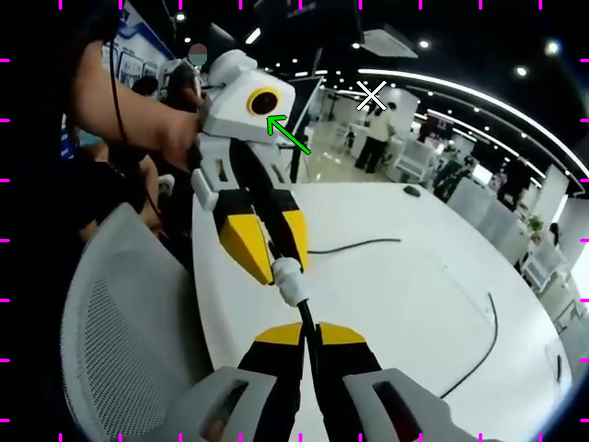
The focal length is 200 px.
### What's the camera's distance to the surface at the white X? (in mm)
Roughly 4658 mm

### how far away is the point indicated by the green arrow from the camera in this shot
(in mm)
Roughly 143 mm

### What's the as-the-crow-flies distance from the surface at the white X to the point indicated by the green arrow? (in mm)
Roughly 6375 mm

